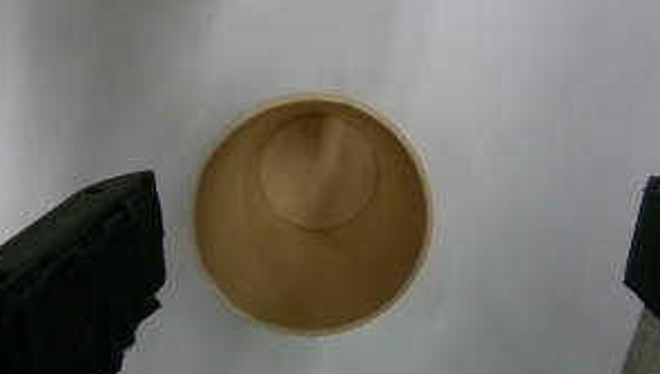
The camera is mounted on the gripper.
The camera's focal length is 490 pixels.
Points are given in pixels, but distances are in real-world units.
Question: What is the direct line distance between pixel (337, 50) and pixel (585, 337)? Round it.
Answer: Approximately 19 centimetres

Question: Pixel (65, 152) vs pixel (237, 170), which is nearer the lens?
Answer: Pixel (237, 170)

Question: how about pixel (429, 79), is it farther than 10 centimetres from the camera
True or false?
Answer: True

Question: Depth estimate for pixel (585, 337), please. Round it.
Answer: Approximately 24 centimetres

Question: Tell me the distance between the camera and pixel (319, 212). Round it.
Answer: Approximately 23 centimetres

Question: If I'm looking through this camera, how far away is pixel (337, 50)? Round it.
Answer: Approximately 21 centimetres

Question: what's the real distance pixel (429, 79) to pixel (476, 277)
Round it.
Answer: Approximately 10 centimetres

